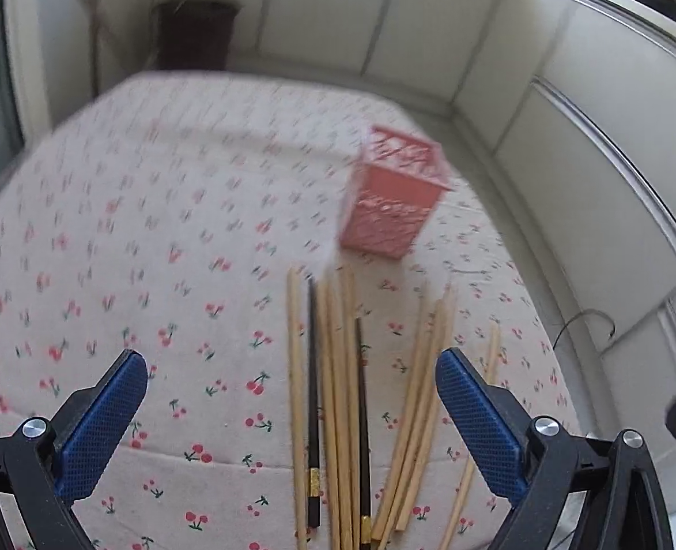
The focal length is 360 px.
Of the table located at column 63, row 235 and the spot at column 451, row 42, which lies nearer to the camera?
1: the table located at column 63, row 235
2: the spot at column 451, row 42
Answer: 1: the table located at column 63, row 235
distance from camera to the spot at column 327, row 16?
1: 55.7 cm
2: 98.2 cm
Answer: 2: 98.2 cm
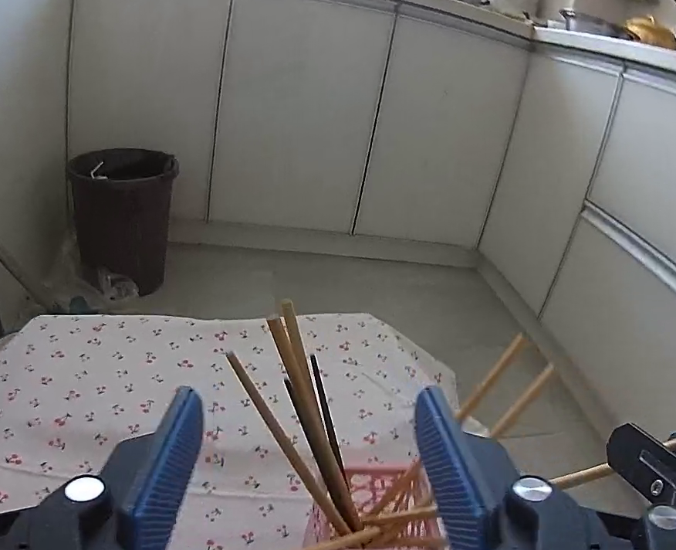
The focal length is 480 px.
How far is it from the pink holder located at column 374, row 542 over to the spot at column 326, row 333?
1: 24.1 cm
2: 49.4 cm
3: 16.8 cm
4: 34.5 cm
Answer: 4: 34.5 cm
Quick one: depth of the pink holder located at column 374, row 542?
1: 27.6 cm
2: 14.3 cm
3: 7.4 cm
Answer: 1: 27.6 cm
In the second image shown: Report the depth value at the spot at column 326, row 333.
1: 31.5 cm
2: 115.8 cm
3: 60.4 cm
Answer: 3: 60.4 cm
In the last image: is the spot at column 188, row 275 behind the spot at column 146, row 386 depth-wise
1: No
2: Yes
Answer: 2: Yes
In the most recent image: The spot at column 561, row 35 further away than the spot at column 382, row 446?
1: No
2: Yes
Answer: 2: Yes
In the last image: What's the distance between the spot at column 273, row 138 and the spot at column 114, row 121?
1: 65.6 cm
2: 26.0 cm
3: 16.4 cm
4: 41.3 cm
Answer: 4: 41.3 cm
